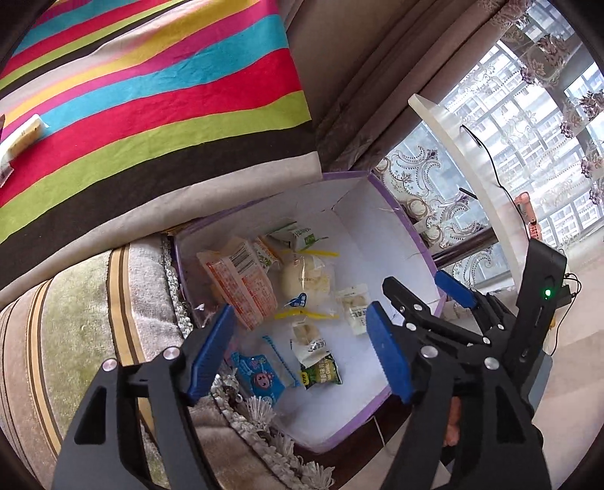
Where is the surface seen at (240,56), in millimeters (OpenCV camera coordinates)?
(-79, -252, 220)

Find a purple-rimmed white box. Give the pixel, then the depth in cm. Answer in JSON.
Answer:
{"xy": [400, 219], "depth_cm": 34.1}

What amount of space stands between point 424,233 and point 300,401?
1.034 meters

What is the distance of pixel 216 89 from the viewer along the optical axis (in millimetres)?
227

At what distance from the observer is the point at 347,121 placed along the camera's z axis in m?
0.736

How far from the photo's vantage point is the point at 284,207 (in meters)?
0.299

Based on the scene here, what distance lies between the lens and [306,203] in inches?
13.26

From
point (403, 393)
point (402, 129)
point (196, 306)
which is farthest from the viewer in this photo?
point (402, 129)

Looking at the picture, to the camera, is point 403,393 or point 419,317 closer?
point 403,393

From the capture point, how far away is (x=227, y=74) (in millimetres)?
229

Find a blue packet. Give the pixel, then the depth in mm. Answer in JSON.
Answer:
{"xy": [261, 377], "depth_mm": 217}

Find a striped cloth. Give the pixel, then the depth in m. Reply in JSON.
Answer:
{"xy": [157, 110], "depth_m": 0.183}

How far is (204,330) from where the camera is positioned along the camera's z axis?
0.089 meters

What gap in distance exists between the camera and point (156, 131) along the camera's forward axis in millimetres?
175

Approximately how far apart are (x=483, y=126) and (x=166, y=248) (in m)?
1.124

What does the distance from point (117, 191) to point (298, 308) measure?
244 mm

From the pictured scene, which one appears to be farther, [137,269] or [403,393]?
[137,269]

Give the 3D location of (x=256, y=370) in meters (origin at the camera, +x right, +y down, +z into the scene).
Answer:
(-0.048, 0.130, 0.220)

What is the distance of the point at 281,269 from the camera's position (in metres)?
0.315

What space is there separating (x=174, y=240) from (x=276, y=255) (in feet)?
0.556
